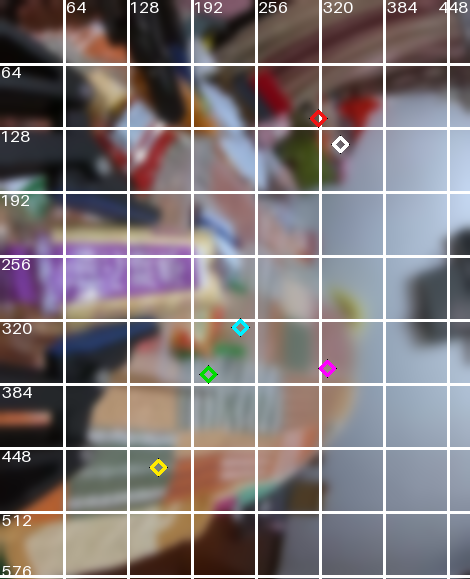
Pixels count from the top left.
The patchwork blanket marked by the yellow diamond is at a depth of 21.5cm.
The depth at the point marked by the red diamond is 140.0cm.
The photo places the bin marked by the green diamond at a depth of 32.2cm.
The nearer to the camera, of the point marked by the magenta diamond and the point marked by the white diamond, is the point marked by the magenta diamond.
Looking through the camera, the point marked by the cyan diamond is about 32.4cm away.
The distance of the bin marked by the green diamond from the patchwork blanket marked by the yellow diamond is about 13.8cm.
